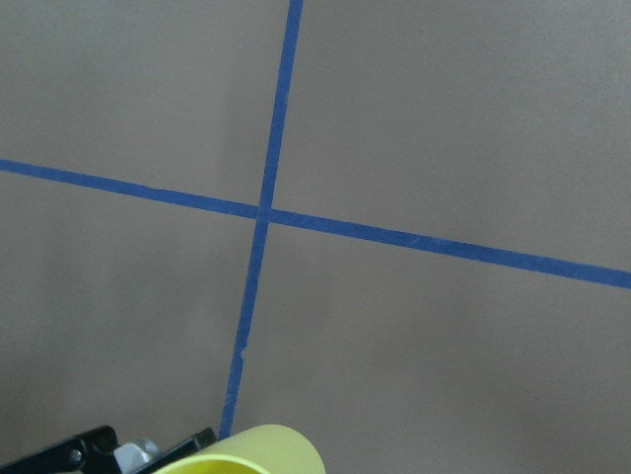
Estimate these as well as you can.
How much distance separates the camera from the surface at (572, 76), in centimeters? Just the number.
27.8

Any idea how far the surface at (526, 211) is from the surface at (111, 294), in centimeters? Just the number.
31.6

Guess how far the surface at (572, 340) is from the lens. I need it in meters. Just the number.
0.277

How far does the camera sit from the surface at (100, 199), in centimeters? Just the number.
37.2

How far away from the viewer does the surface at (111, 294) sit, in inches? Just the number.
14.5

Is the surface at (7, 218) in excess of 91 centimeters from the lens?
no

